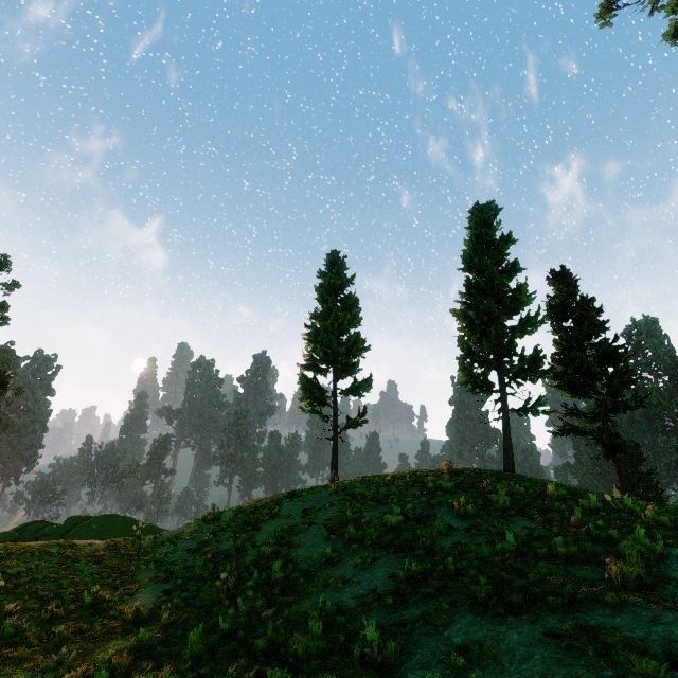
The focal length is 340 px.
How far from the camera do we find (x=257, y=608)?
7.84 m

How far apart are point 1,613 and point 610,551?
14497mm

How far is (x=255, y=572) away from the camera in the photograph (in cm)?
983

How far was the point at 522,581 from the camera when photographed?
19.5 feet

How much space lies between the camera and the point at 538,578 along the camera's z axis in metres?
5.98

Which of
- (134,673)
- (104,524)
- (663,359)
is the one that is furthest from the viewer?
(663,359)

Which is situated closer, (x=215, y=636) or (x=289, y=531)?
(x=215, y=636)

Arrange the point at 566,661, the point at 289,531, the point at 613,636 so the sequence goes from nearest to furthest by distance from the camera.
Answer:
the point at 566,661 → the point at 613,636 → the point at 289,531

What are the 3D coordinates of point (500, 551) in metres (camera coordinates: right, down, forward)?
(3.53, 4.64, 7.40)

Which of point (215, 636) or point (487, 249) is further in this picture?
point (487, 249)

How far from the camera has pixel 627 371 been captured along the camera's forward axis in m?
20.4

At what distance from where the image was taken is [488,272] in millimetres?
18188

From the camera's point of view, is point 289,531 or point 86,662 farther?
point 289,531

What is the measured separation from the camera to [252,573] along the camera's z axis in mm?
10578

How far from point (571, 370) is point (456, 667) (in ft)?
70.2

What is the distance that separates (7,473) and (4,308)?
246 feet

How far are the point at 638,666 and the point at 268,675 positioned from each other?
176 inches

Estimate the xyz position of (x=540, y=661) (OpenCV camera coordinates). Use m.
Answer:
(2.30, 3.67, 3.86)

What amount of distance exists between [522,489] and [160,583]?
42.1 ft

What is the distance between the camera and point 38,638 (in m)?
7.88

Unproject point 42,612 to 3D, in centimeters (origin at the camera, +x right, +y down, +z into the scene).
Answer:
(-772, 714, 884)

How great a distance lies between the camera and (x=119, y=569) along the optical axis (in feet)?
40.7

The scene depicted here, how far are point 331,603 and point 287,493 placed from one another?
37.3 ft
